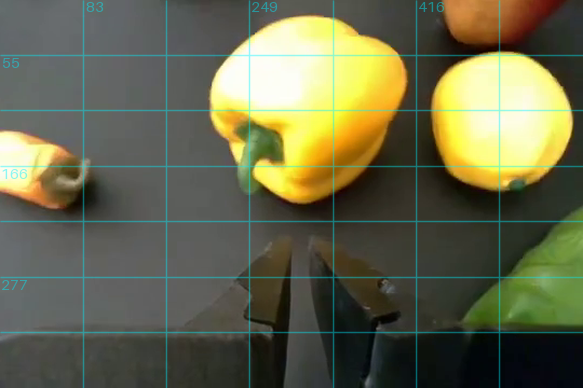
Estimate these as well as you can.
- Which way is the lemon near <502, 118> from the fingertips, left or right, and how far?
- It's 0.090 m right.
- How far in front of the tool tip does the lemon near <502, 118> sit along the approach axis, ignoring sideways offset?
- 0.054 m in the pointing direction.
